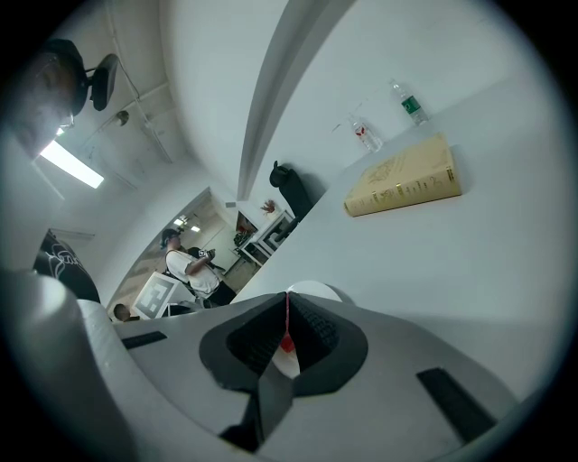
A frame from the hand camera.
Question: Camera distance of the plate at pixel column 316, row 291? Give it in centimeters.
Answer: ~18.9 centimeters

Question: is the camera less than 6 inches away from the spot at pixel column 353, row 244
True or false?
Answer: False

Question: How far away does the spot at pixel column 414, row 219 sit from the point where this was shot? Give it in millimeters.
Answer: ~155 millimeters

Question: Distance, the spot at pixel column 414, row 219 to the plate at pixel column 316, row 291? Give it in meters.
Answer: ~0.176 meters

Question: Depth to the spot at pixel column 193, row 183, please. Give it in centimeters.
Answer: ~227.2 centimeters

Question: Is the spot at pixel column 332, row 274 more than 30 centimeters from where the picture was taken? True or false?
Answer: False

